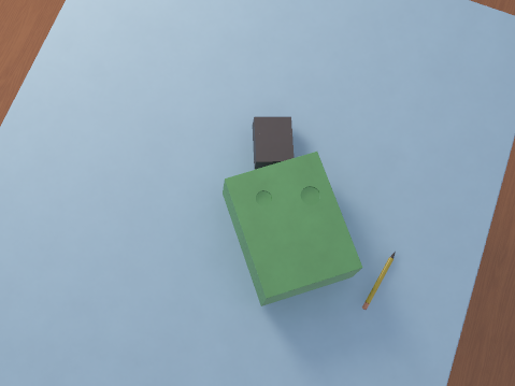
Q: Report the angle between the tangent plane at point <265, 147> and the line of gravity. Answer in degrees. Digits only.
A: 90
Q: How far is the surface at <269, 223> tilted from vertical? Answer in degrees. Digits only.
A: 90
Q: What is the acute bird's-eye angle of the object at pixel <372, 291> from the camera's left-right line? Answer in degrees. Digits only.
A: 60
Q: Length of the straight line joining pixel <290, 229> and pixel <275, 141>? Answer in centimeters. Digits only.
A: 16.0
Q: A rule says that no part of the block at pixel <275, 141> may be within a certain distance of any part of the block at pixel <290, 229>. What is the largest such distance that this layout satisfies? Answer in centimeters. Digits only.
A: 0.7
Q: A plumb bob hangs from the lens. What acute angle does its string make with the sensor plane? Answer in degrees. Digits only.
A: 71
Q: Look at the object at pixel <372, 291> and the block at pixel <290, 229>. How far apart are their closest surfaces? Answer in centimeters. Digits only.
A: 3.4
